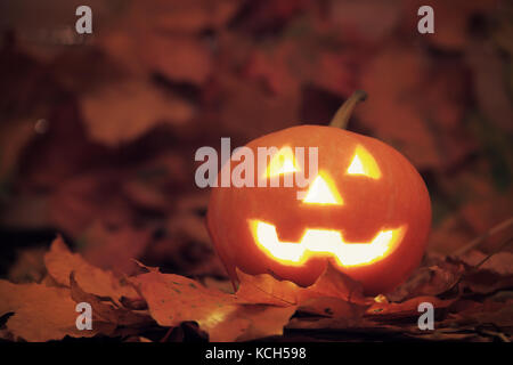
- Which one is deeper in the image, the brown leaf @ (208, 308) or the fallen leaf @ (83, 273)?
- The fallen leaf is the more distant one.
- What's the distance to the dry maple leaf @ (296, 292) from the camera position? In millimetres, please.
- Depth: 587 mm.
- Please determine how far apart the pumpkin stem @ (347, 110) and the dry maple leaf @ (296, 292) are. In millimetres, please.
- Close to 214 mm.
